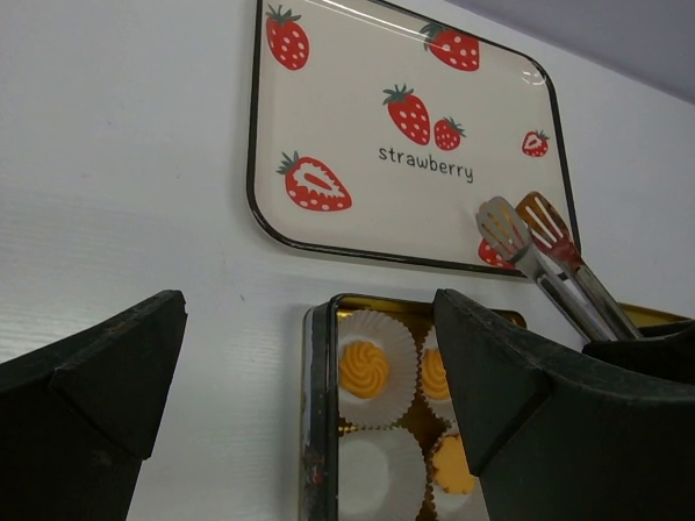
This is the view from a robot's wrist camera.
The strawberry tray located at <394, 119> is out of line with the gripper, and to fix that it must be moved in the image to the left.
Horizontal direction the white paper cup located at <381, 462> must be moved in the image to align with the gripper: left.
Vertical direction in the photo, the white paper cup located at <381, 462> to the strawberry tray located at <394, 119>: up.
